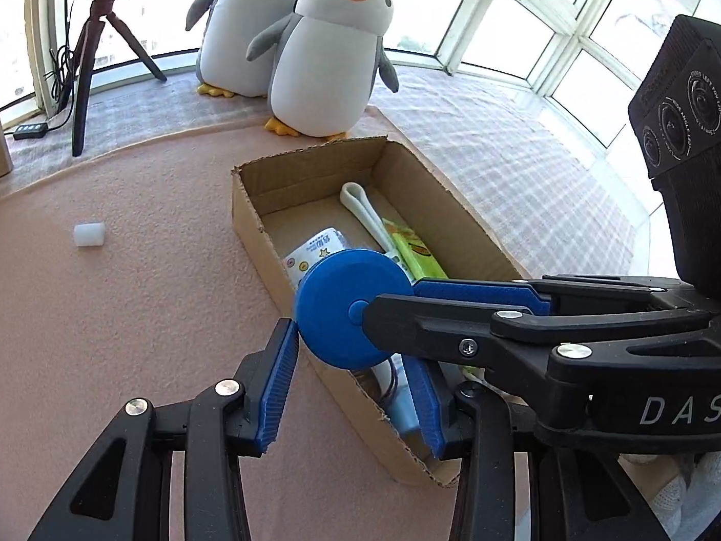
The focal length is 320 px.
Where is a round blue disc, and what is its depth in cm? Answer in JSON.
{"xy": [344, 305], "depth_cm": 11.9}
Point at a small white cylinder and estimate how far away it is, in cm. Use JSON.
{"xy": [90, 234], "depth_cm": 20.5}
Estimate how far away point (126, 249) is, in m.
0.22
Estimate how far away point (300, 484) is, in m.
0.16
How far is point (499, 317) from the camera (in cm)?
7.0
